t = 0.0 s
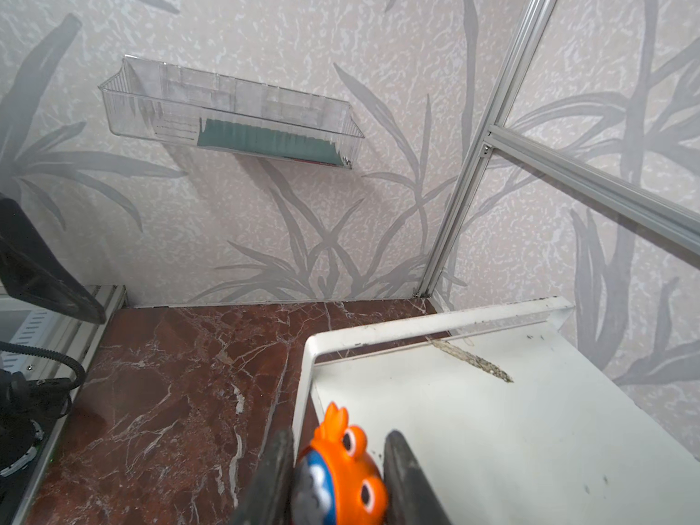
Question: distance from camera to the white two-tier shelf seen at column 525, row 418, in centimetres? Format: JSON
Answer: {"estimate_cm": 17.8}

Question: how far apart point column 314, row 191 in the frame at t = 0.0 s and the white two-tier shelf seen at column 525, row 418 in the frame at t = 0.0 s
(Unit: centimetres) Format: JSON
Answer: {"estimate_cm": 54.2}

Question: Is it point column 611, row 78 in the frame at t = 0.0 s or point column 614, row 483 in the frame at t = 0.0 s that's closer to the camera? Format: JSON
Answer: {"estimate": "point column 614, row 483 in the frame at t = 0.0 s"}

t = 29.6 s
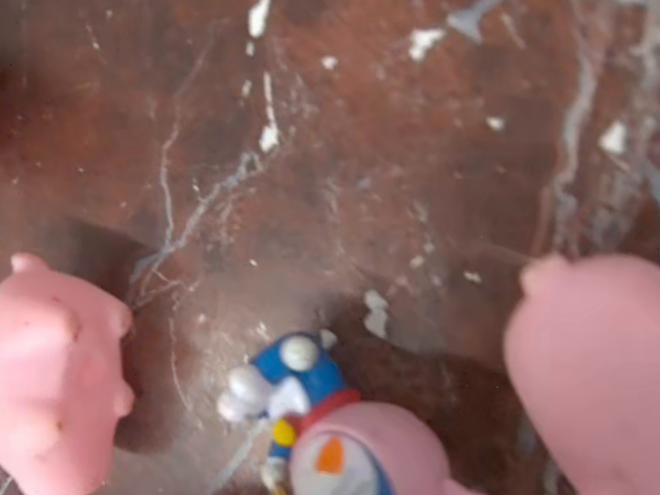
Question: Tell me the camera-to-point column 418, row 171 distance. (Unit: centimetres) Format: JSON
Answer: {"estimate_cm": 12.0}

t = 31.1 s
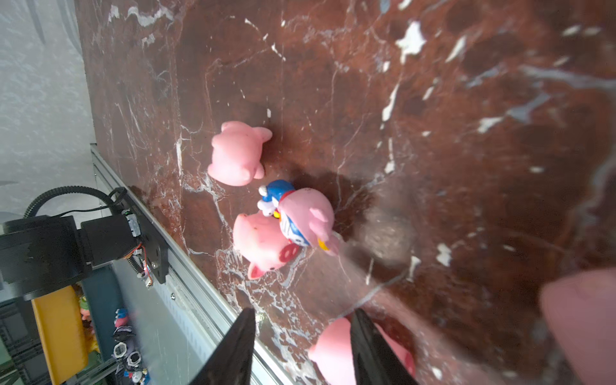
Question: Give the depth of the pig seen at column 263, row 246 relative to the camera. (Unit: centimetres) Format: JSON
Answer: {"estimate_cm": 12.0}

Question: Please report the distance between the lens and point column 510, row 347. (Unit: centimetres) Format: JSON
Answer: {"estimate_cm": 8.2}

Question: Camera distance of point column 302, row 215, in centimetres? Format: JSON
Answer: {"estimate_cm": 10.1}

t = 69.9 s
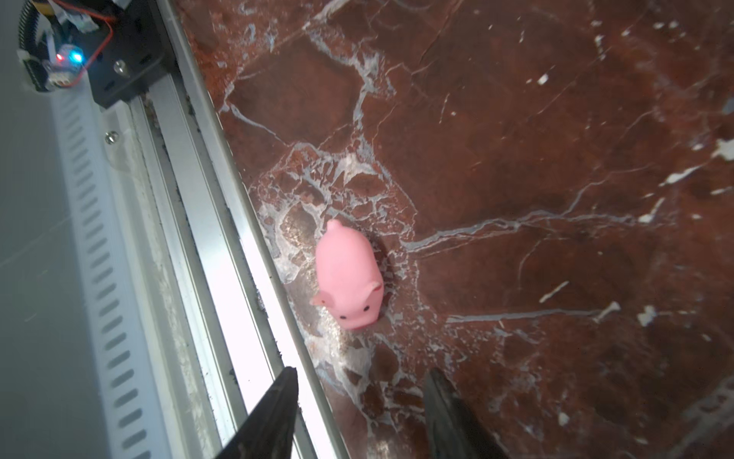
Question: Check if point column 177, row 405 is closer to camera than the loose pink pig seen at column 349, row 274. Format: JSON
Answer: {"estimate": false}

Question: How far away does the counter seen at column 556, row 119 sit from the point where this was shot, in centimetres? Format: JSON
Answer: {"estimate_cm": 13.5}

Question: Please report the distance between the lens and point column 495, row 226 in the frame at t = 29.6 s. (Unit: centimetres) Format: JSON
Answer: {"estimate_cm": 11.6}

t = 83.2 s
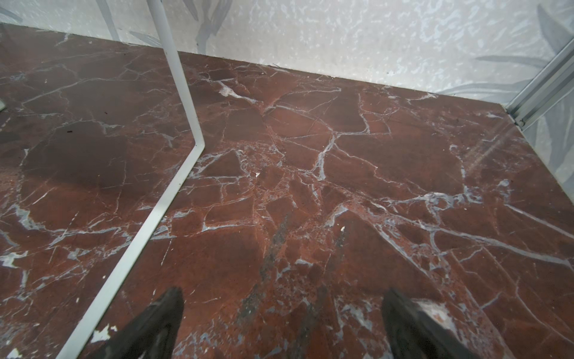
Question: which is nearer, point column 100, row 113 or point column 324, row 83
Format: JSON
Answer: {"estimate": "point column 100, row 113"}

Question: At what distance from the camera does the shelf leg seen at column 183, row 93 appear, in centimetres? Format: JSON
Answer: {"estimate_cm": 19.0}

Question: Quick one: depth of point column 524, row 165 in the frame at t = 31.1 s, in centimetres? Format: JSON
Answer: {"estimate_cm": 7.1}

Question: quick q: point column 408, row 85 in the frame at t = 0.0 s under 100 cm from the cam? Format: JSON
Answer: {"estimate": true}

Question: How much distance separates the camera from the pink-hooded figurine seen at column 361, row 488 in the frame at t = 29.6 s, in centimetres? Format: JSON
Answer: {"estimate_cm": 10.0}

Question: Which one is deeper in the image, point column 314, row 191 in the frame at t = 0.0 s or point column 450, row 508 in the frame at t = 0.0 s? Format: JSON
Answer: {"estimate": "point column 314, row 191 in the frame at t = 0.0 s"}

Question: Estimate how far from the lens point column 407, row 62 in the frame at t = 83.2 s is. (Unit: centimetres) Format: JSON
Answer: {"estimate_cm": 35.8}

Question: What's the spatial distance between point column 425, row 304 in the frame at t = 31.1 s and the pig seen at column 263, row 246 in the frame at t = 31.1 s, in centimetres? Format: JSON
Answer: {"estimate_cm": 8.3}

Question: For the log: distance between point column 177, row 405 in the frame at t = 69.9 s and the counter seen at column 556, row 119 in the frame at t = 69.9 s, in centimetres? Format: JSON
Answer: {"estimate_cm": 25.5}

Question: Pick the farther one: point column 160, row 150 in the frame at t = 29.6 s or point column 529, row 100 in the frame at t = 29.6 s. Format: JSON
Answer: {"estimate": "point column 160, row 150 in the frame at t = 29.6 s"}

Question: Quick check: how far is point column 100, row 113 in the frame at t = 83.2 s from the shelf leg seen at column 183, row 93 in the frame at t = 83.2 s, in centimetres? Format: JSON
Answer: {"estimate_cm": 17.3}

